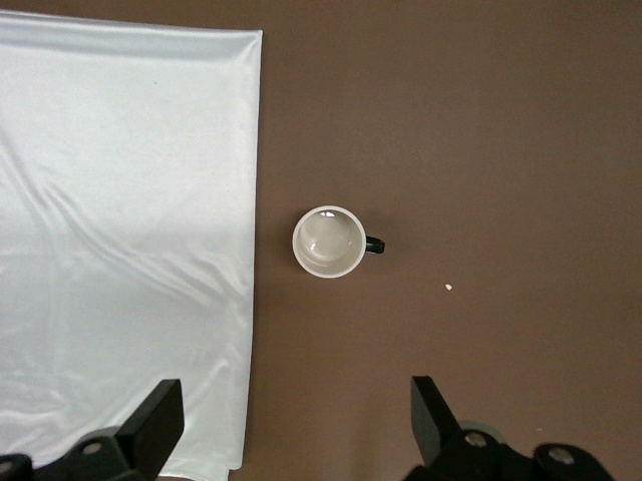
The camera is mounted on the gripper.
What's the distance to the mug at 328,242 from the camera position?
Maybe 23 in.
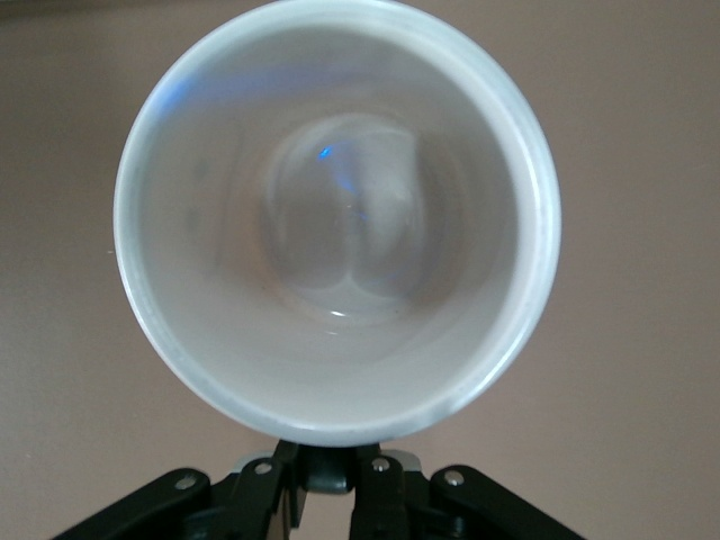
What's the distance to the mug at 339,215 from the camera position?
Maybe 7 in.
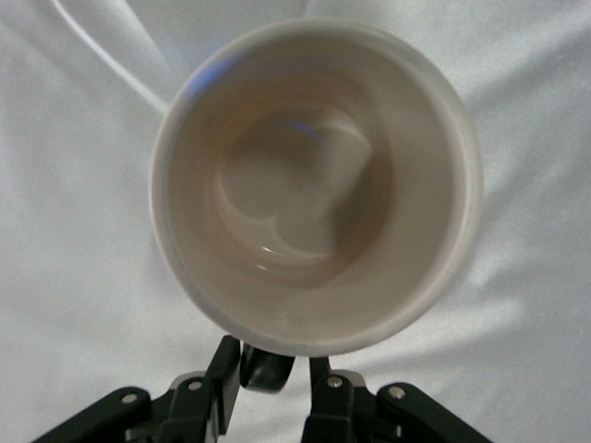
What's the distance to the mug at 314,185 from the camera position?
Maybe 7 in.
